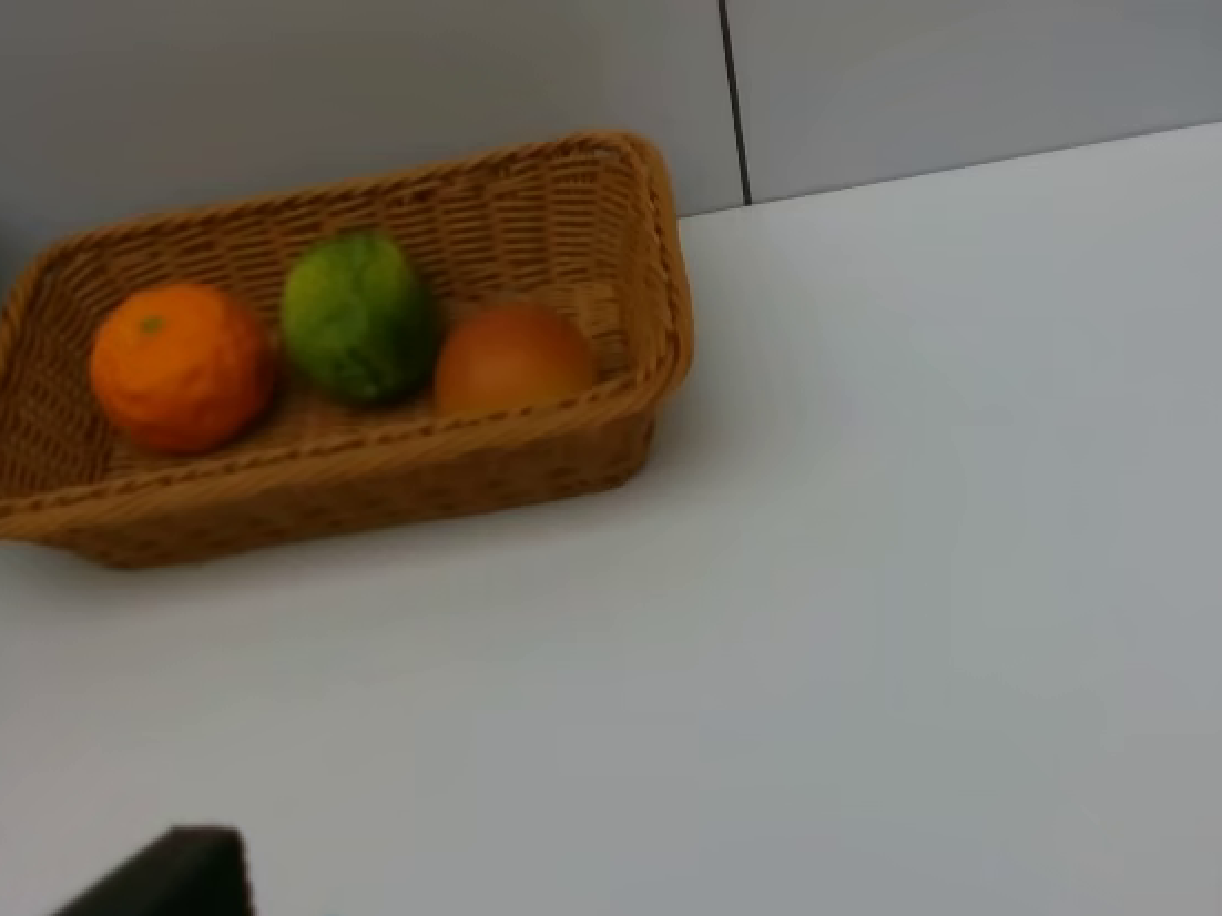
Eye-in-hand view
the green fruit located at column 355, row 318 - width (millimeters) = 67
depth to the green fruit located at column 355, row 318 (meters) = 0.552
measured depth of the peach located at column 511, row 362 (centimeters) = 52.9
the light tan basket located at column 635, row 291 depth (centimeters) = 59.3
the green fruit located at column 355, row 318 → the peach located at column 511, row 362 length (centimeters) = 7.4
